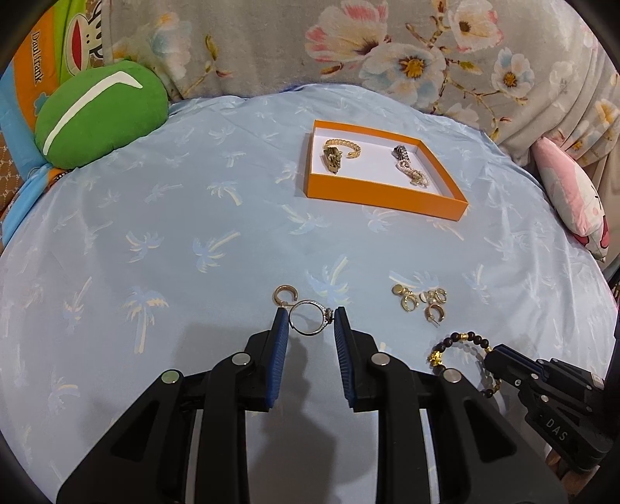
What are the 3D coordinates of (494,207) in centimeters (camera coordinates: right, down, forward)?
(32.0, -7.6, 31.6)

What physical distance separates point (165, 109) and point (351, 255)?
0.558 m

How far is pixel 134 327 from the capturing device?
0.454 feet

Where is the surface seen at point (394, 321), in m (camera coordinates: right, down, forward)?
(0.065, 0.054, 0.171)

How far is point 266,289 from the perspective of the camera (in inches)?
7.04

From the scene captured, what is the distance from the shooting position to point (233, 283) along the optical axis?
17.9 centimetres

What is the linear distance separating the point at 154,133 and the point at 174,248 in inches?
14.12

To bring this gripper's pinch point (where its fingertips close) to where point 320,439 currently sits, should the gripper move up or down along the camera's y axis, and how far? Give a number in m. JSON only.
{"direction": "down", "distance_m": 0.077}

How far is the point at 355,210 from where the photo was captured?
0.259m

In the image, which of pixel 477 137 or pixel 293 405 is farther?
pixel 477 137

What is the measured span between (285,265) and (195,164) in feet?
0.726

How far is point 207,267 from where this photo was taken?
18.6cm

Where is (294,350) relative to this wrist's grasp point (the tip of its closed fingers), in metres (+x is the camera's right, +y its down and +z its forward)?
(-0.010, 0.031, 0.019)

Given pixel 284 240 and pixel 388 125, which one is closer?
pixel 284 240

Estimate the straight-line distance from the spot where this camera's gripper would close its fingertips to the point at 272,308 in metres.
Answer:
0.047

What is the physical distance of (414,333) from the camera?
16.4 centimetres

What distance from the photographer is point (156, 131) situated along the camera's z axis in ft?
1.236

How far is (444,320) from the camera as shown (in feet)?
0.568

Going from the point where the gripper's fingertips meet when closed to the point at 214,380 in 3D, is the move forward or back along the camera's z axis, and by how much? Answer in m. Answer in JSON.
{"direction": "back", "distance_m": 0.071}

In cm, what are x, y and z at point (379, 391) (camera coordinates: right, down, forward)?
(2.3, 4.6, 6.6)

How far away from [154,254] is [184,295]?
6.0 cm

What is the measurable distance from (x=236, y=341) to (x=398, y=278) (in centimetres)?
14.4

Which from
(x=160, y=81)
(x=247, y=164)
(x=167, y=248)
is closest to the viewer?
(x=167, y=248)

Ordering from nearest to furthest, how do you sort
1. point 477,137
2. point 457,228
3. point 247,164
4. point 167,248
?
point 167,248
point 457,228
point 247,164
point 477,137

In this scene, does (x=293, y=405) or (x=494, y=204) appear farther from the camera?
(x=494, y=204)

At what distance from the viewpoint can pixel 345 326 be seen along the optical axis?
0.100 m

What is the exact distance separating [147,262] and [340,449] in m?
0.210
